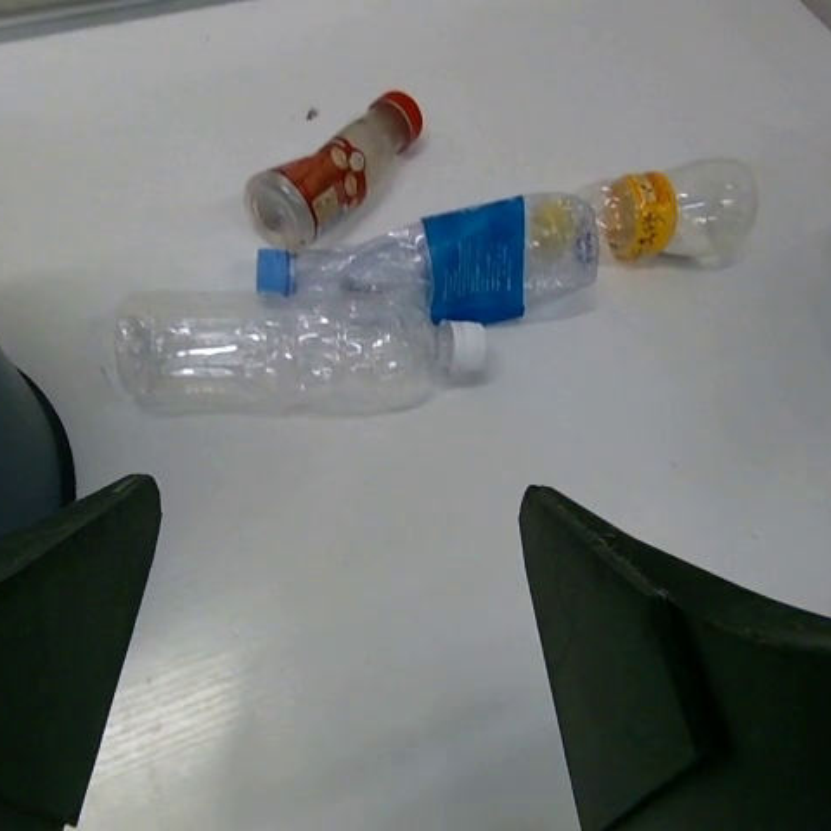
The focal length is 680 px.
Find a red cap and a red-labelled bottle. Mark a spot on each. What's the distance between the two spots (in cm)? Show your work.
Red cap: at (395, 99), depth ~ 48.7 cm
Red-labelled bottle: at (300, 198), depth ~ 42.1 cm
Gap across the image ~ 11.2 cm
Depth gap = 48.7 - 42.1 = 6.6 cm
Total distance = sqrt(gap across the image**2 + depth gap**2) = sqrt(11.2**2 + 6.6**2) = 13.0 cm
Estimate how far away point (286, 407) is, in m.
0.414
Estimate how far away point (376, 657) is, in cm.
35.7
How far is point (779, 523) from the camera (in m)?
0.415
